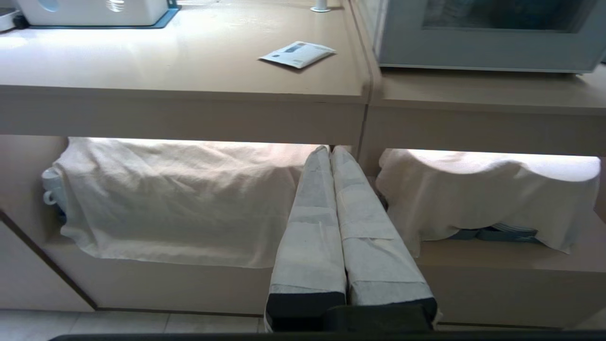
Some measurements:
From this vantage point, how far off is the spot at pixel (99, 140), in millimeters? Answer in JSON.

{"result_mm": 849}

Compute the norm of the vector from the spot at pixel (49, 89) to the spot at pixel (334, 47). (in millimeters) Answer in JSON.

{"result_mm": 516}

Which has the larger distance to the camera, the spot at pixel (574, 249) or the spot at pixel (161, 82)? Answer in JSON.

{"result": "spot at pixel (574, 249)"}

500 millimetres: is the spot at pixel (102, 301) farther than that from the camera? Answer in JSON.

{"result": true}

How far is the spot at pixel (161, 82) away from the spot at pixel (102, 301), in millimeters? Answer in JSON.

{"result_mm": 934}

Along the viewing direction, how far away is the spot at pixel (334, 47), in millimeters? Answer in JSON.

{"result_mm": 640}

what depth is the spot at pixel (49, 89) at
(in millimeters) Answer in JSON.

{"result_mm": 501}

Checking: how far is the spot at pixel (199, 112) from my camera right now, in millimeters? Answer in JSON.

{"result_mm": 521}

